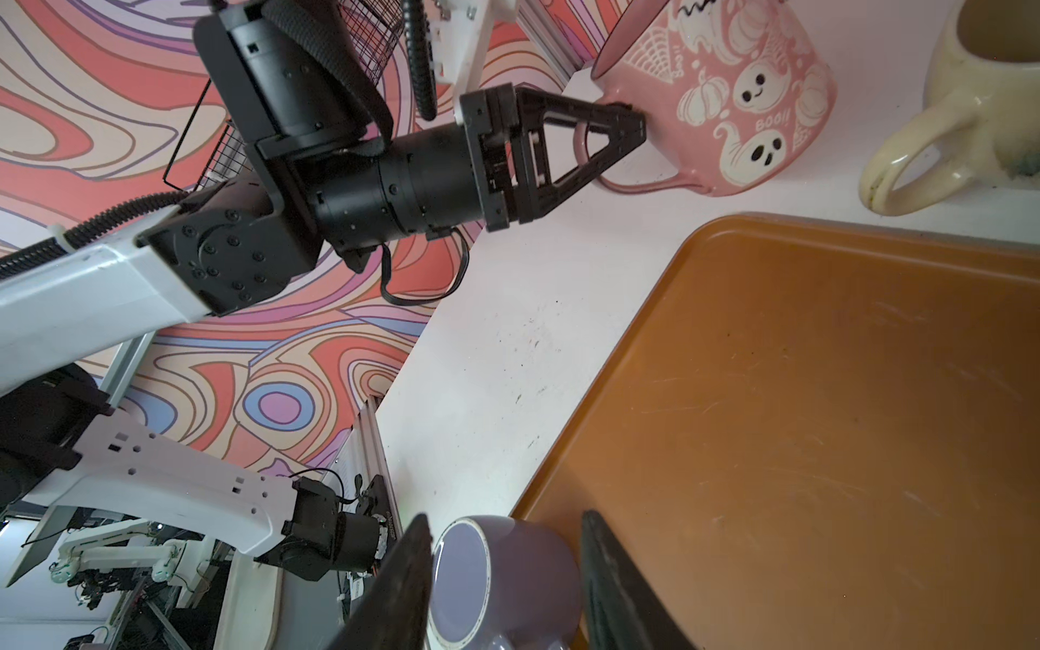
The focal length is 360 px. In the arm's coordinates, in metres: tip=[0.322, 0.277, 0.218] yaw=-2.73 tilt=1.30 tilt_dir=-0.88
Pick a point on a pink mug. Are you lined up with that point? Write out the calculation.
Pink mug: pixel (716, 66)
Spot straight below the gripper: (750, 597)
Offset right in the image ≈ 0.113 m (measured parallel to the ground, though from here the point appears left of the landing spot)
Offset up in the image ≈ 0.192 m
Image right, in the arm's axes = (cos(yaw), sin(yaw)) = (cos(-2.73), sin(-2.73)) = (-0.916, -0.400)
Image up, in the arm's axes = (-sin(yaw), cos(yaw)) = (0.400, -0.916)
Move = offset right × image right + offset up × image up = 0.113 × (-0.916, -0.400) + 0.192 × (0.400, -0.916) = (-0.027, -0.221) m
New position = tip + move = (0.322, 0.277) + (-0.027, -0.221) = (0.295, 0.056) m
Distance to move = √((-0.027)² + (-0.221)²) = 0.223 m
Lined up (within 0.02 m)? 0.223 ≥ 0.02, so no
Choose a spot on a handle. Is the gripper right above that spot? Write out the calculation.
Handle: pixel (879, 197)
Spot straight below the gripper: (750, 597)
Offset right in the image ≈ 0.145 m
Offset up in the image ≈ 0.146 m
Image right, in the arm's axes = (cos(yaw), sin(yaw)) = (cos(-2.73), sin(-2.73)) = (-0.916, -0.400)
Image up, in the arm's axes = (-sin(yaw), cos(yaw)) = (0.400, -0.916)
Move = offset right × image right + offset up × image up = 0.145 × (-0.916, -0.400) + 0.146 × (0.400, -0.916) = (-0.074, -0.192) m
New position = tip + move = (0.322, 0.277) + (-0.074, -0.192) = (0.248, 0.085) m
Distance to move = √((-0.074)² + (-0.192)²) = 0.206 m
Lined up (within 0.02 m)? 0.206 ≥ 0.02, so no
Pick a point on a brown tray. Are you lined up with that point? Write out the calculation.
Brown tray: pixel (799, 441)
Spot straight below the gripper: (750, 597)
Offset right in the image ≈ 0.057 m
Offset up in the image ≈ 0.066 m
Image right, in the arm's axes = (cos(yaw), sin(yaw)) = (cos(-2.73), sin(-2.73)) = (-0.916, -0.400)
Image up, in the arm's axes = (-sin(yaw), cos(yaw)) = (0.400, -0.916)
Move = offset right × image right + offset up × image up = 0.057 × (-0.916, -0.400) + 0.066 × (0.400, -0.916) = (-0.026, -0.083) m
New position = tip + move = (0.322, 0.277) + (-0.026, -0.083) = (0.296, 0.194) m
Distance to move = √((-0.026)² + (-0.083)²) = 0.087 m
Lined up (within 0.02 m)? 0.087 ≥ 0.02, so no
